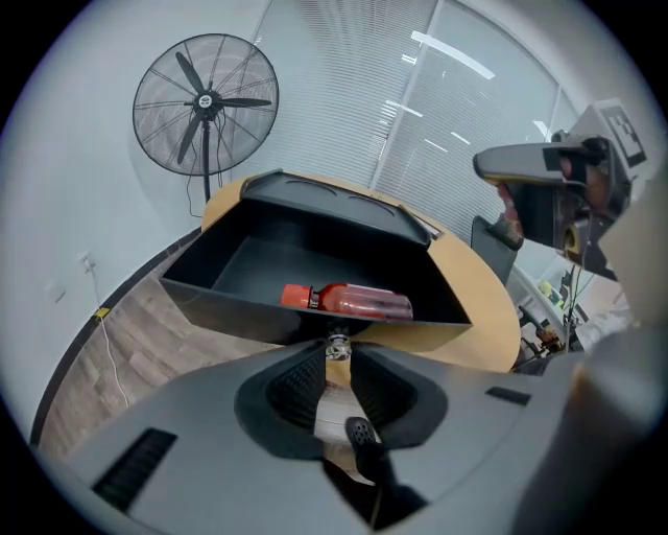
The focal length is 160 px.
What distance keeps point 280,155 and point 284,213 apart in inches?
42.09

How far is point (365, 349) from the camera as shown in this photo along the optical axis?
8.8 cm

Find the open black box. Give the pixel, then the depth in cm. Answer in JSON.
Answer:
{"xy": [241, 315], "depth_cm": 9.6}

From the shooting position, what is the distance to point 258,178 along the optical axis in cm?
17.3

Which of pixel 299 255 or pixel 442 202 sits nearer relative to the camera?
pixel 299 255

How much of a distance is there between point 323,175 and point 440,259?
36.08 inches

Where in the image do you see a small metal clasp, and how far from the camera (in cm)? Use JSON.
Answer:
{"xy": [336, 342], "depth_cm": 10.1}

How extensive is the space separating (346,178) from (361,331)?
1.053 metres

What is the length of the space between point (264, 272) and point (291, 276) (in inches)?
1.17

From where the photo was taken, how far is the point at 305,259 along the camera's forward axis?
193 mm

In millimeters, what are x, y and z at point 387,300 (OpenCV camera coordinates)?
(40, 26, 119)

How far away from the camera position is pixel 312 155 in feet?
2.922

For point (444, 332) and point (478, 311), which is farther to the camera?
point (478, 311)

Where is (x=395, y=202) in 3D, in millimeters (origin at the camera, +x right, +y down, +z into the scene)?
(320, -355, 803)

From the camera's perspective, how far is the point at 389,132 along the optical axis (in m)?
0.741

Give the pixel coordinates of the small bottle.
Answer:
(350, 300)

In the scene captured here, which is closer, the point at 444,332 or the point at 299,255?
the point at 444,332

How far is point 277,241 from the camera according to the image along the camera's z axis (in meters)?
0.195

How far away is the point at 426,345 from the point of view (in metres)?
0.125

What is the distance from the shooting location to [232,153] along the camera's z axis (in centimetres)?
69.3
